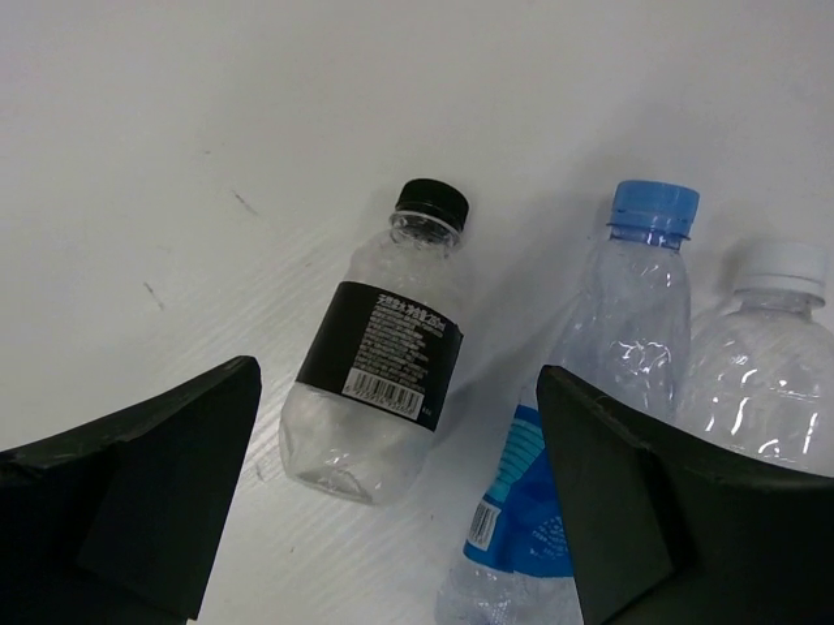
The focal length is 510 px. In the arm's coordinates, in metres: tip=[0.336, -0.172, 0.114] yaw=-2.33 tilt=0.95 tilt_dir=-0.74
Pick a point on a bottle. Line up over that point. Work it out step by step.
Bottle: pixel (366, 397)
Spot straight below the gripper: (403, 370)
Gap right in the picture ≈ -0.014 m
Gap up in the picture ≈ -0.010 m
Picture right, in the arm's axes = (cos(yaw), sin(yaw)) = (cos(-2.33), sin(-2.33)) = (-0.688, -0.725)
Picture up, in the arm's axes = (-sin(yaw), cos(yaw)) = (0.725, -0.688)
Move = gap right × picture right + gap up × picture up = -0.014 × (-0.688, -0.725) + (-0.010) × (0.725, -0.688) = (0.002, 0.017) m
Target = tip + move = (0.336, -0.172) + (0.002, 0.017) = (0.338, -0.155) m
Distance to move = √(0.002² + 0.017²) = 0.017 m
Lined up to begin with (within 0.02 m)? 0.017 < 0.02, so yes
